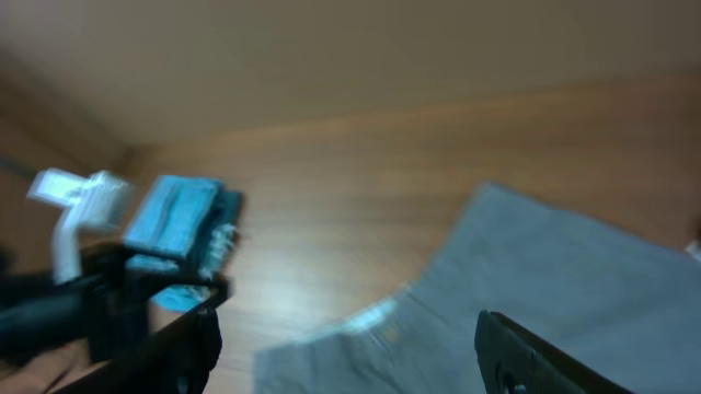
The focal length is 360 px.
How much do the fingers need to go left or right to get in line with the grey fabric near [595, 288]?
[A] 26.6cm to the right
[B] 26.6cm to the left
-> A
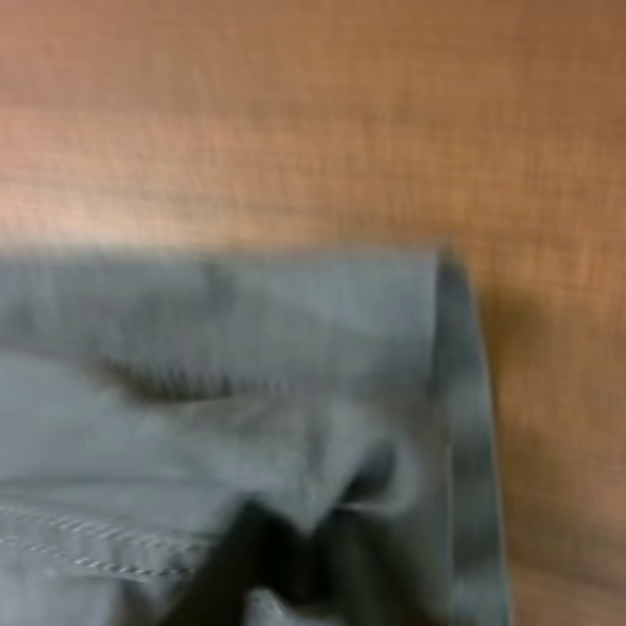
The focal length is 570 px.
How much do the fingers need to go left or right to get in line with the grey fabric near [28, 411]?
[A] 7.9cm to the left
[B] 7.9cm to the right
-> A
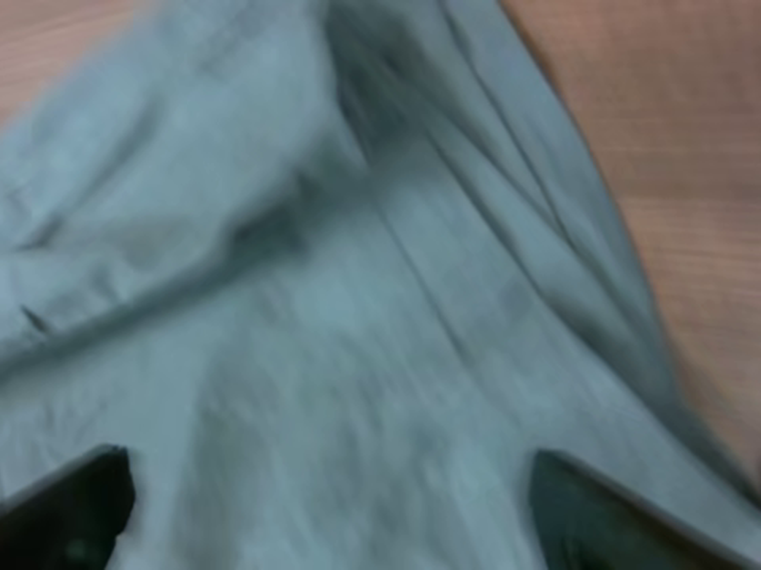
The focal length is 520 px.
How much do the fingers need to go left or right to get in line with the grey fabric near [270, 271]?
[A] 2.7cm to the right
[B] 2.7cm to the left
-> B
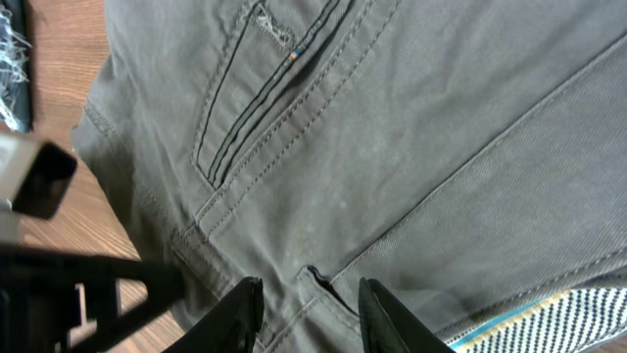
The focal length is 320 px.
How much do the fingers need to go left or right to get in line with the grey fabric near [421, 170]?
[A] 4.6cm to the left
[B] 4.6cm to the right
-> B
